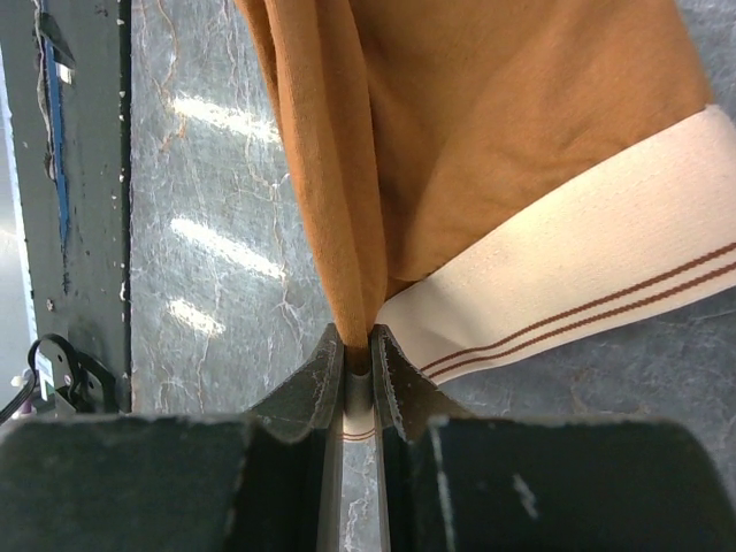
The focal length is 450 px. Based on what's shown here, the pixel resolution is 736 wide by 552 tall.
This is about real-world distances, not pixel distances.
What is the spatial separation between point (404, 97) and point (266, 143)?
0.219ft

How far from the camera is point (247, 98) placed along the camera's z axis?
18.3cm

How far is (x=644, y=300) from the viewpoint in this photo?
0.112m

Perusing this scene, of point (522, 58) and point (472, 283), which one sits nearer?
point (522, 58)

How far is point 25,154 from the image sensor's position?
28.7 cm

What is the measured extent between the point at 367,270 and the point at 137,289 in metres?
0.184

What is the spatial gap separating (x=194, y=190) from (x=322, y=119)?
0.125 meters

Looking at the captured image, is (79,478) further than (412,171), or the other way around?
(412,171)

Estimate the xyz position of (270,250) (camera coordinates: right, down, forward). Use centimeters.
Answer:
(-4.2, -1.2, 19.8)

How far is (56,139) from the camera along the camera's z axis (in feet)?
0.866

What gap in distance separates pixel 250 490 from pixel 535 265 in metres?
0.107

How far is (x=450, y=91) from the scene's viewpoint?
13.4cm

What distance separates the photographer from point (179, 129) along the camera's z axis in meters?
0.209

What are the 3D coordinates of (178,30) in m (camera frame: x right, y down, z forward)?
(-0.081, -0.107, 0.193)

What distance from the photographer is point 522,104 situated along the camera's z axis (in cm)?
12.0

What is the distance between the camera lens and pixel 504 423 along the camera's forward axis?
1.36 inches

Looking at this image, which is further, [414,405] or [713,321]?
[713,321]
